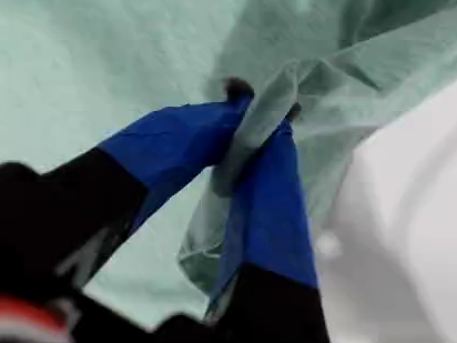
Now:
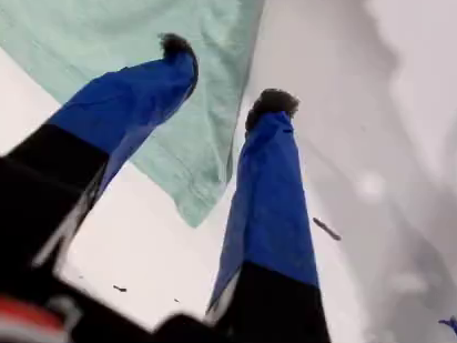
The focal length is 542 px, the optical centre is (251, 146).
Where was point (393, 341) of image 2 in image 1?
out of view
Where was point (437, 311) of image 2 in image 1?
out of view
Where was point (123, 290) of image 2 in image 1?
out of view
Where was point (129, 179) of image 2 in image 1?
out of view
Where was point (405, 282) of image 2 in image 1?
out of view
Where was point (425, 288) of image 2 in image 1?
out of view
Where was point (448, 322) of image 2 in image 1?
out of view
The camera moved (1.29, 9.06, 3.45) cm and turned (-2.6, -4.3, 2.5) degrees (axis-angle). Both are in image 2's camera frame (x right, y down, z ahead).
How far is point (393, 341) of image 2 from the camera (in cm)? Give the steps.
In image 1: out of view, so can't triangulate
Estimated depth ~ 25.9 cm
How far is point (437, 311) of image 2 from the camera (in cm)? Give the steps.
In image 1: out of view, so can't triangulate
Estimated depth ~ 24.2 cm
